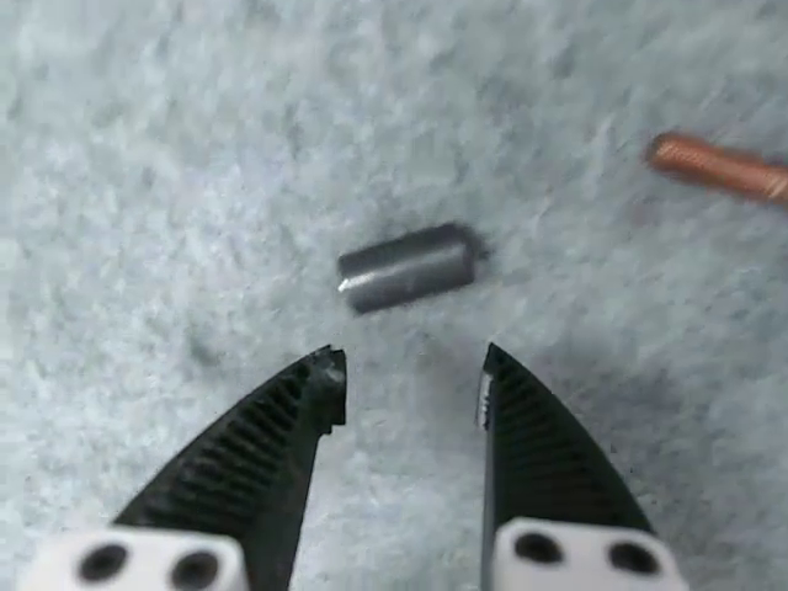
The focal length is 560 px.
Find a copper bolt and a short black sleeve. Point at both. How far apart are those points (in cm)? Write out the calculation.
Copper bolt: pixel (720, 166), depth ≈ 13.8 cm
Short black sleeve: pixel (406, 266), depth ≈ 15.6 cm
Offset across the image ≈ 8.0 cm
Depth offset = 15.6 − 13.8 = 1.8 cm
Straight-line distance = √(offset across the image² + depth offset²) = √(8.0² + 1.8²) = 8.2 cm
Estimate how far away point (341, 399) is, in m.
0.121
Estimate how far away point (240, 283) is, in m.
0.163
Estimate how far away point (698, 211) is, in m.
0.146
